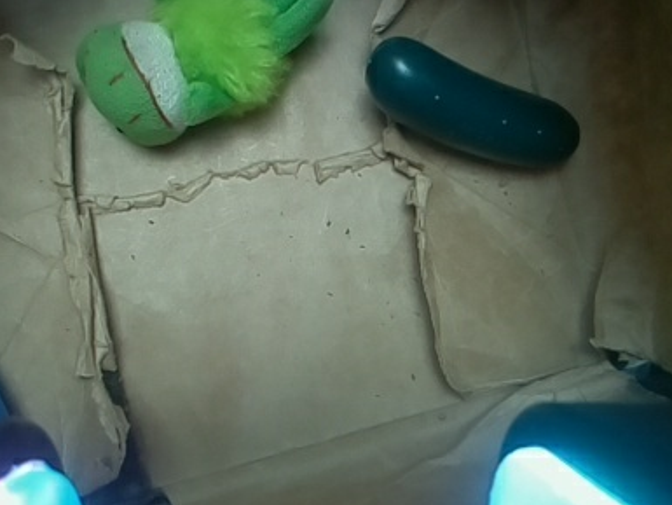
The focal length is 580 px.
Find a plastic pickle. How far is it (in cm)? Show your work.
Pixel: (470, 102)
Edges: (452, 149), (484, 77)
Span in the image = sqrt((484 - 452)**2 + (149 - 77)**2) = 79 px
Physical span ~ 2.2 cm
Depth = focal length * physical span / span in the image = 580 * 2.2 / 79 = 16.2 cm
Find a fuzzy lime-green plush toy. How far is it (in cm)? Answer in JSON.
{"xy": [198, 48], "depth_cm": 15.5}
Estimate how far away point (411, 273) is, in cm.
18.9
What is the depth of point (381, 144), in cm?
18.5
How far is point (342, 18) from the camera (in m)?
0.185
